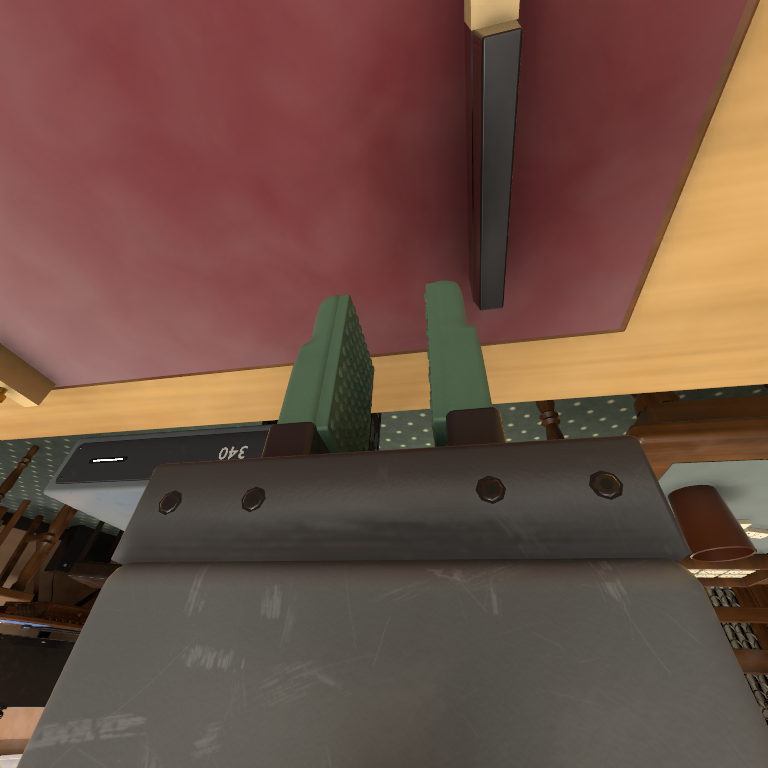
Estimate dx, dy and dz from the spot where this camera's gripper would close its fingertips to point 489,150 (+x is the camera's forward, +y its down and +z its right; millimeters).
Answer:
(-18, -53, 28)

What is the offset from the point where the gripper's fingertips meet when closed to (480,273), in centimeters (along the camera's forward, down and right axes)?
(1.5, -2.5, 3.4)

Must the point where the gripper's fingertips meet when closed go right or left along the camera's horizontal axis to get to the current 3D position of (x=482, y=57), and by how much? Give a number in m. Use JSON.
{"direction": "right", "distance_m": 0.021}

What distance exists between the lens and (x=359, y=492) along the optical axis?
65mm

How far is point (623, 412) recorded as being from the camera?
161.8cm

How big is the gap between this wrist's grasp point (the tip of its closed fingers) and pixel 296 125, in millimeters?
88

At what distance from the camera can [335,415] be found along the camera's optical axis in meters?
0.091

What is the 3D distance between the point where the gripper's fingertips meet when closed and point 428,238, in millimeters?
65

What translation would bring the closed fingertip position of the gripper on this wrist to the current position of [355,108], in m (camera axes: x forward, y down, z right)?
(0.003, -0.082, -0.015)

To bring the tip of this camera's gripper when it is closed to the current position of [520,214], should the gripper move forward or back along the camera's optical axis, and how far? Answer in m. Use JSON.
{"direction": "forward", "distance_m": 0.029}

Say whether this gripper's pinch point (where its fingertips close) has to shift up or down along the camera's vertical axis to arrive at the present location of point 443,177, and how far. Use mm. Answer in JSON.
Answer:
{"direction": "up", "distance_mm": 66}

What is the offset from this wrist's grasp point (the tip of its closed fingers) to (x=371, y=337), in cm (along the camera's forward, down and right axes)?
(9.0, -0.9, -1.2)

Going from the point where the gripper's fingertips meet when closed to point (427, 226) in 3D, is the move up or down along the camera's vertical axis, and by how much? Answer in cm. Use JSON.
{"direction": "up", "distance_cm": 5.3}

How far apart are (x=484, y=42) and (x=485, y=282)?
7.3 centimetres

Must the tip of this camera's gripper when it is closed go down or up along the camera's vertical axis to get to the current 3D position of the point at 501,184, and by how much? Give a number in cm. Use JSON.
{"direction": "up", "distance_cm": 4.6}

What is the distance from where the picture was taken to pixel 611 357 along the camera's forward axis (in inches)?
9.21

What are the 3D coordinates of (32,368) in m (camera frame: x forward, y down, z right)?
(0.257, -0.011, -0.249)

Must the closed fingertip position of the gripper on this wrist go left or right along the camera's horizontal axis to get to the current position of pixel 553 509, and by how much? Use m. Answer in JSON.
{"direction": "right", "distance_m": 0.022}
